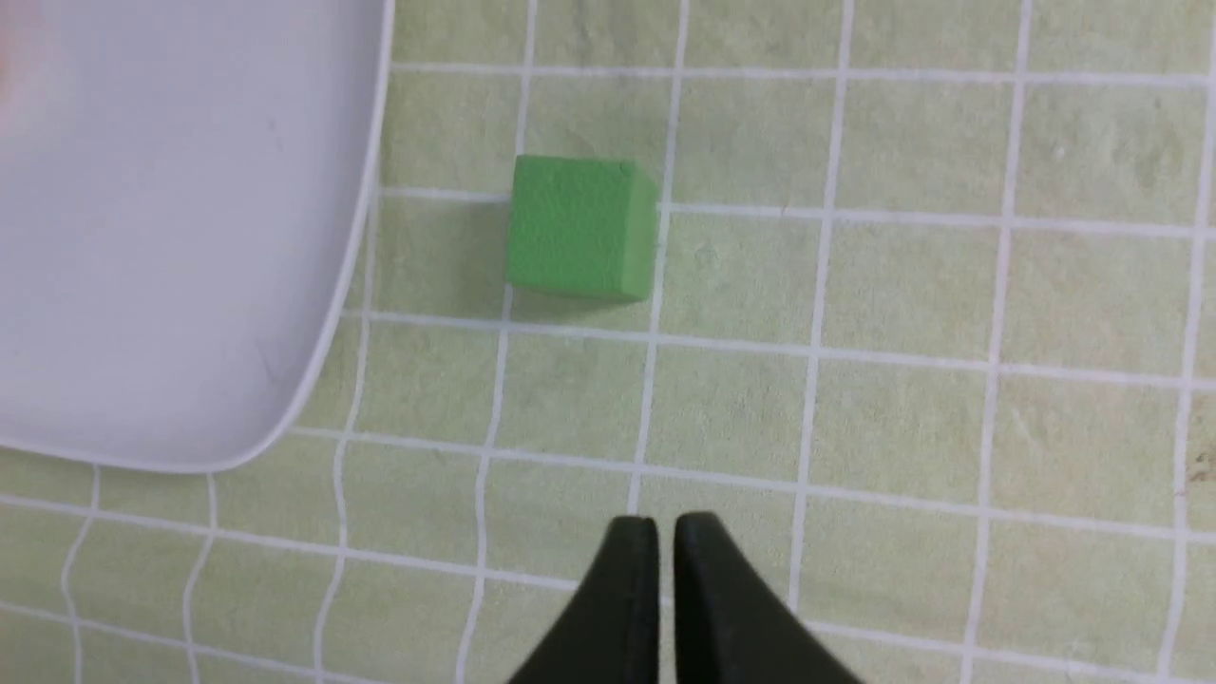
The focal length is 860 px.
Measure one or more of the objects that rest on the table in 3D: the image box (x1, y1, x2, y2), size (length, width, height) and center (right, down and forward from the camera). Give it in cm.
- green cube: [506, 156, 658, 300]; [3.6, 3.6, 3.5]; [-0.5, -3.0, 24.6] cm

